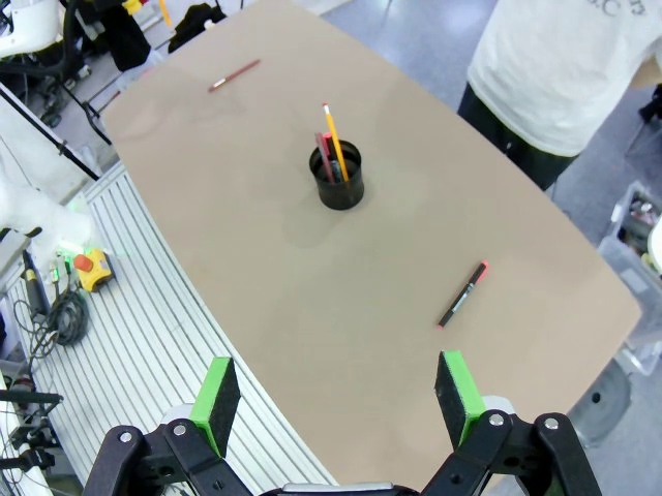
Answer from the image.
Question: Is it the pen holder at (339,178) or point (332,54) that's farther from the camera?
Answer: point (332,54)

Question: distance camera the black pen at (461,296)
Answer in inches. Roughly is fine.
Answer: 23 in

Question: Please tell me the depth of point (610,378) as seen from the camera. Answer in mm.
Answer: 904 mm

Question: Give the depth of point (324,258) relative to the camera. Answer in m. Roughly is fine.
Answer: 0.63 m

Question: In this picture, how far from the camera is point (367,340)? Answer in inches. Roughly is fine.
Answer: 23 in

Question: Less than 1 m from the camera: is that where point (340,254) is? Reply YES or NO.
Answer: YES

